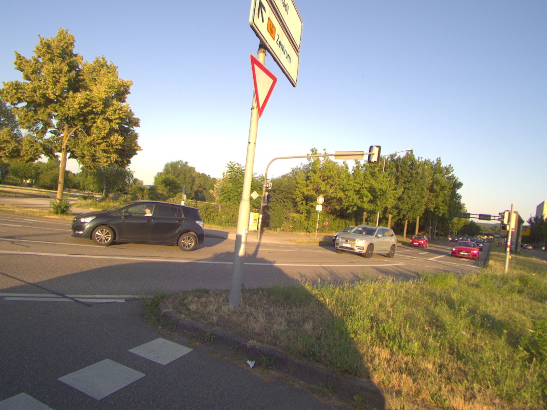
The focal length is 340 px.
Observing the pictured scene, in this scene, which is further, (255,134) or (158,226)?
(158,226)

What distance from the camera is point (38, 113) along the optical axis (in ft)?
60.1

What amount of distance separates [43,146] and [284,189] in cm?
2005

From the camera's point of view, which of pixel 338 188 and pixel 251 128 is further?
pixel 338 188

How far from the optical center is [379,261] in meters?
17.2

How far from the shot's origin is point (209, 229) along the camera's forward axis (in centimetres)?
1217

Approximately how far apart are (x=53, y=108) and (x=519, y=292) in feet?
71.0

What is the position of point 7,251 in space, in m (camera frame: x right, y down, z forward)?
(-6.16, 1.04, 7.45)

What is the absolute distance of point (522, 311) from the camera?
7.04m

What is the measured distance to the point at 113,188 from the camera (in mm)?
49507

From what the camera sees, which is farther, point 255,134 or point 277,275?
point 277,275

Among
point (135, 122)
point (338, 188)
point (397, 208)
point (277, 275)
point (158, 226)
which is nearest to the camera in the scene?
point (277, 275)

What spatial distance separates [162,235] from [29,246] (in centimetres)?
382

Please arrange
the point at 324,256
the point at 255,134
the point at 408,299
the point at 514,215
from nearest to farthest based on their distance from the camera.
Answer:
the point at 255,134 < the point at 408,299 < the point at 324,256 < the point at 514,215

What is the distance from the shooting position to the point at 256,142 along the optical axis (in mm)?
4892

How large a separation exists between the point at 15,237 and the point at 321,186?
25.6 meters

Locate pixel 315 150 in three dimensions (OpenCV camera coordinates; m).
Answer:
(4.05, -5.13, 33.59)

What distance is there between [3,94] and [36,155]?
3.55 meters

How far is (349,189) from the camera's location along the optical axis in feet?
110

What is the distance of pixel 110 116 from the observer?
18.3 m

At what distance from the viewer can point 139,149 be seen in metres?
22.3

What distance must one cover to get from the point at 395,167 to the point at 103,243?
36.9 meters

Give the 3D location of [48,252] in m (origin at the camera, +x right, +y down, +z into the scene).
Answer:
(-5.62, 1.14, 8.08)
